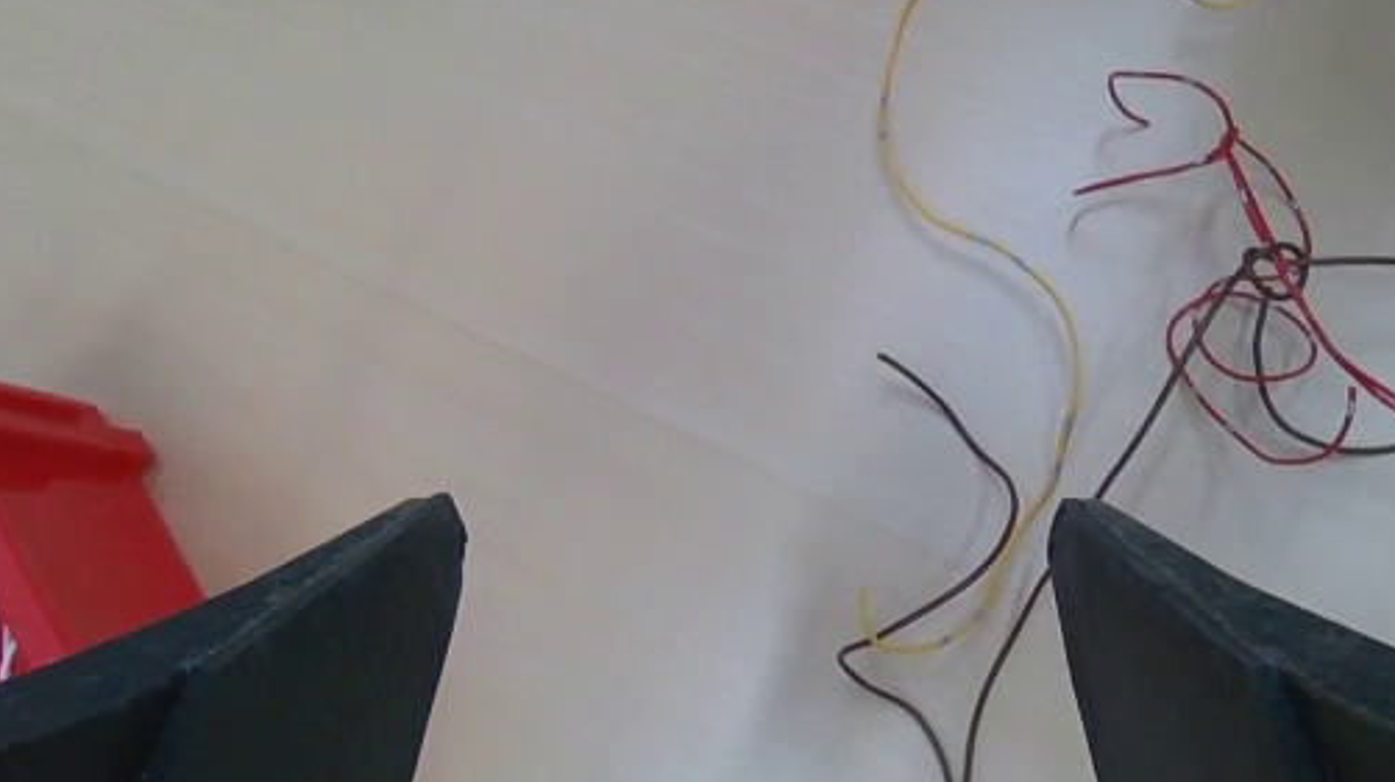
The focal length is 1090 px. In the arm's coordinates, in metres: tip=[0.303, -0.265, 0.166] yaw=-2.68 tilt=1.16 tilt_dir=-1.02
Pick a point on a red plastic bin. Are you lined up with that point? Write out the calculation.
Red plastic bin: pixel (18, 477)
Going straight down, the gripper lands at: (889, 602)
Error right in the image ~ -0.218 m
Error up in the image ~ 0.031 m
Image right, in the arm's axes = (cos(yaw), sin(yaw)) = (cos(-2.68), sin(-2.68)) = (-0.895, -0.445)
Image up, in the arm's axes = (-sin(yaw), cos(yaw)) = (0.445, -0.895)
Move = error right * image right + error up * image up = -0.218 * (-0.895, -0.445) + 0.031 * (0.445, -0.895) = (0.209, 0.069) m
New position = tip + move = (0.303, -0.265) + (0.209, 0.069) = (0.512, -0.196) m
Length of the move = sqrt(0.209**2 + 0.069**2) = 0.220 m
Lined up (within 0.02 m)? 0.220 >= 0.02, so no
